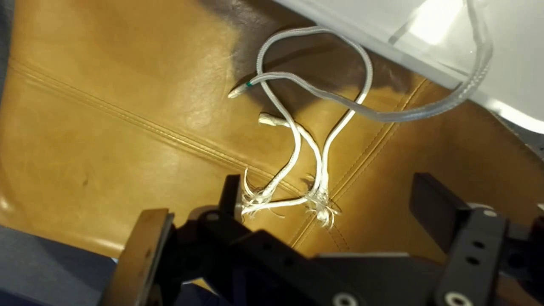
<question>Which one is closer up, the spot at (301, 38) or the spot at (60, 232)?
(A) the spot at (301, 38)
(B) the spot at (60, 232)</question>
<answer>(A) the spot at (301, 38)</answer>
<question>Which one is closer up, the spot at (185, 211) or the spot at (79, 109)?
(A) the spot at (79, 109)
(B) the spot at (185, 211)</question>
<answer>(A) the spot at (79, 109)</answer>
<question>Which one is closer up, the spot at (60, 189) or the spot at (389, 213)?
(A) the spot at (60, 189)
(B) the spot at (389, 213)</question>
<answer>(B) the spot at (389, 213)</answer>
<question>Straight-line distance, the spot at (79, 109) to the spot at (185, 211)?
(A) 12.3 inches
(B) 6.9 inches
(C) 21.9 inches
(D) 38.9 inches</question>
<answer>(B) 6.9 inches</answer>
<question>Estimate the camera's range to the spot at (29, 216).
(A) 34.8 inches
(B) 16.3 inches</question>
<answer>(B) 16.3 inches</answer>
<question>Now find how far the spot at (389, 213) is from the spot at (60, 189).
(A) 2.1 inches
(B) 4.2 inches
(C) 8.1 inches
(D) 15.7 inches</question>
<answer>(D) 15.7 inches</answer>
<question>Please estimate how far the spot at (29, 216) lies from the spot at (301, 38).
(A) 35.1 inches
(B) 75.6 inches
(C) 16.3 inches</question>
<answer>(C) 16.3 inches</answer>
